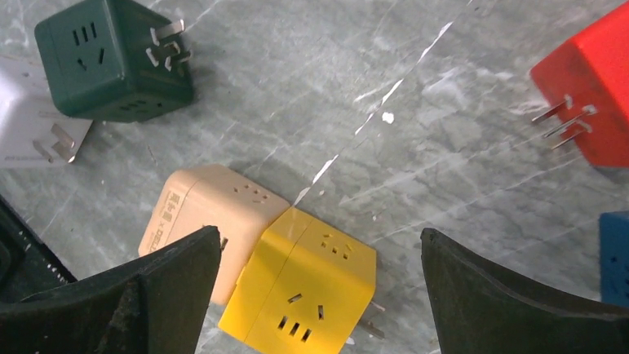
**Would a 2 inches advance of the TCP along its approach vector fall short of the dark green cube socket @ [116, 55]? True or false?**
True

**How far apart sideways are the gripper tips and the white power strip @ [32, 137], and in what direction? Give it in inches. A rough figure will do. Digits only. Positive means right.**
-8

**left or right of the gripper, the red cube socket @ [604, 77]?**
right

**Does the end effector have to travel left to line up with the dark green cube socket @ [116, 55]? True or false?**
True

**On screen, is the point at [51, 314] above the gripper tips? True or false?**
False

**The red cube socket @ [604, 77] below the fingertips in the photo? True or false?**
False

